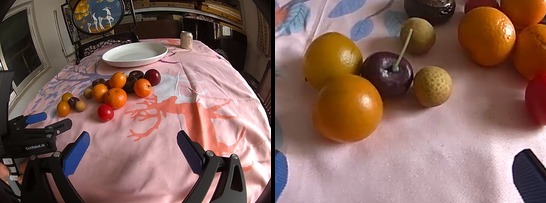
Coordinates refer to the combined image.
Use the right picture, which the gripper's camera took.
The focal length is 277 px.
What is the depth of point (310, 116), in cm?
16.0
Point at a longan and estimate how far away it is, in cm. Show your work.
Pixel: (432, 87)
Opposite edges: (412, 87), (452, 87)
Size in pixels = 452 - 412 = 40 px
True size ≈ 2.3 cm
Depth = focal length * true size / size in pixels = 277 * 2.3 / 40 = 15.9 cm
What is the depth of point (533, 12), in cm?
18.1
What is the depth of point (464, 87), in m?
0.178
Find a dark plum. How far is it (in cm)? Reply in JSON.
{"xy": [387, 75], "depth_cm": 15.7}
